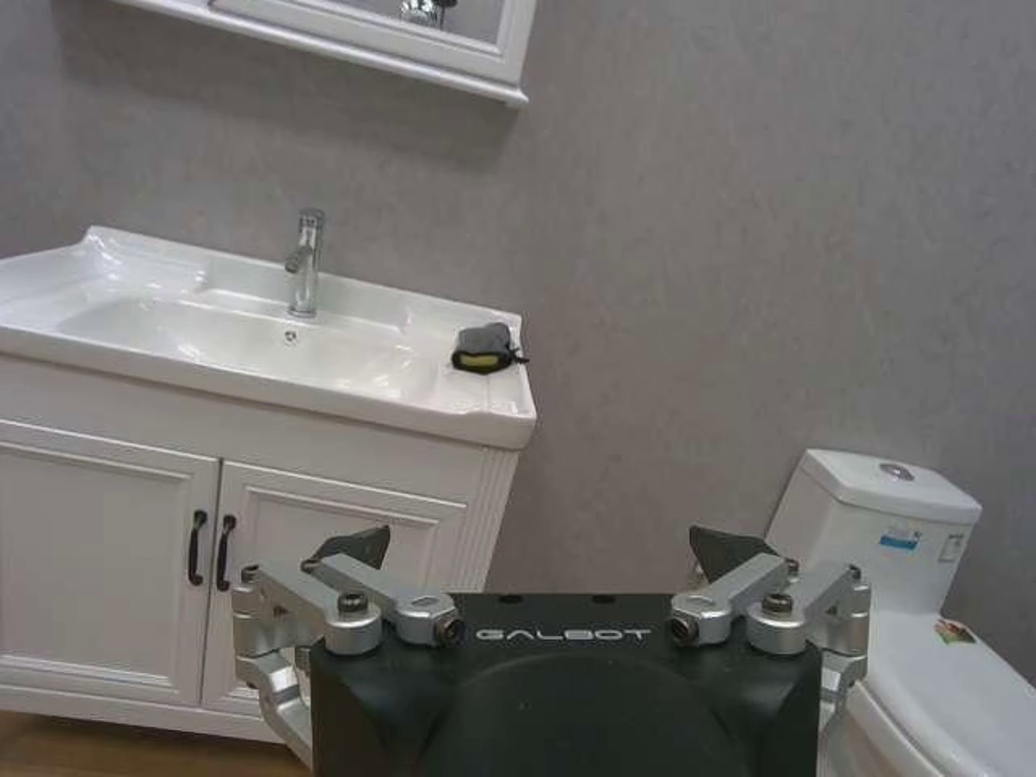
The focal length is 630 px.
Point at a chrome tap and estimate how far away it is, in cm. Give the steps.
Pixel: (303, 259)
Edges: (298, 316), (308, 208)
Apparent span = √((308 - 298)² + (316 - 208)²) = 108 px
Physical span ≈ 19.3 cm
Depth = focal length · physical span / apparent span = 630 · 19.3 / 108 = 112.6 cm
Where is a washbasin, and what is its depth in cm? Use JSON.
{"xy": [135, 306], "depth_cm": 102.3}
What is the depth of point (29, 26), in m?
1.028
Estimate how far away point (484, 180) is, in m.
1.148
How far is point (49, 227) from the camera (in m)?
1.136
